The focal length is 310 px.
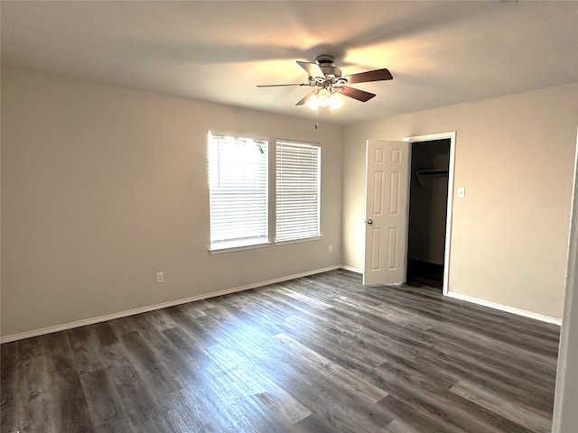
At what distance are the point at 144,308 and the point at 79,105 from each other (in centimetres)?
231

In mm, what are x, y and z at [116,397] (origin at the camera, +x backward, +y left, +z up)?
(-2215, 1217, -1274)

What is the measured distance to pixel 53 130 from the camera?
3.09 m

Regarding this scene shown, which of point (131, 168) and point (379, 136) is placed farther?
point (379, 136)

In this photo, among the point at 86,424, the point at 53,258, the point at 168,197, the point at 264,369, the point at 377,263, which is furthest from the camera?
the point at 377,263

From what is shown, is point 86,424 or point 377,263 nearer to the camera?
point 86,424

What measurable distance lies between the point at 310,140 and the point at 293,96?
1.40 m

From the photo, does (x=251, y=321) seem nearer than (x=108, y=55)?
No

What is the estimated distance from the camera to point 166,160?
3.77 m

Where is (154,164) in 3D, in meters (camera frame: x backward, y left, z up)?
(-3.70, 1.58, 0.61)

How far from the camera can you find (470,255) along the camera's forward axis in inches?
162

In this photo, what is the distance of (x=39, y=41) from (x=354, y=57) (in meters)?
2.46

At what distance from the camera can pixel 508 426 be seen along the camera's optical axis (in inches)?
76.9

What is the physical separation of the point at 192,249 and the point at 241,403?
7.46 feet

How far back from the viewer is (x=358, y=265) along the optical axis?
5461 millimetres

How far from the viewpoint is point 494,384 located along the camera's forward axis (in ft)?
7.76

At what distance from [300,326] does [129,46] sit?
298 centimetres

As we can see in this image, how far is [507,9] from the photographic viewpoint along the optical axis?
1932 mm

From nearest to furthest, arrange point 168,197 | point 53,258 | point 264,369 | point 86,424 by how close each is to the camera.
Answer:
point 86,424
point 264,369
point 53,258
point 168,197

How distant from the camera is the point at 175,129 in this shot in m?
3.81

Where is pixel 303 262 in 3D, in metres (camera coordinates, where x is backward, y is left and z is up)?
(-5.22, -0.25, -0.77)

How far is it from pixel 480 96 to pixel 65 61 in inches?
171

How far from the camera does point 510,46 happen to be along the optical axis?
2404 mm
